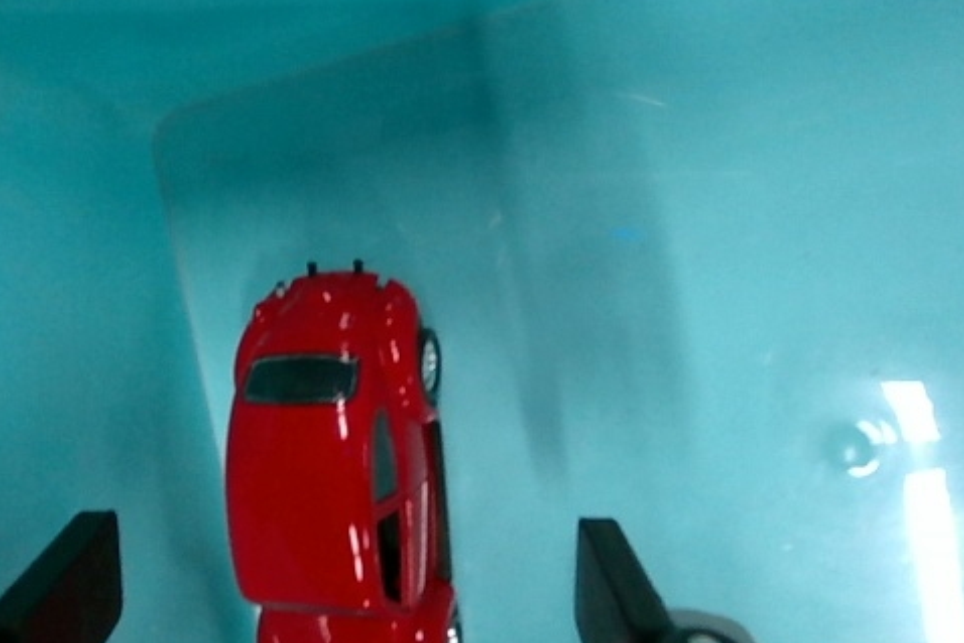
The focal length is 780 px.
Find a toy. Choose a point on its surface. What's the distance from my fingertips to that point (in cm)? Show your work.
Where the fingertips would meet: at (354, 535), depth ~ 16.4 cm
Toy: at (335, 484), depth ~ 16.1 cm
Forward = object depth - fingertip depth = 16.1 - 16.4 = -0.3 cm
Right of the fingertips ~ -0.4 cm
Down from the fingertips ~ -1.2 cm
Straight-line distance = sqrt(forward**2 + right**2 + down**2) = sqrt((-0.3)**2 + (-0.4)**2 + (-1.2)**2) = 1.3 cm
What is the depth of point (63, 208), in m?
0.175
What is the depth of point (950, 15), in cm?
15.7
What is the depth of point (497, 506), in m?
0.191
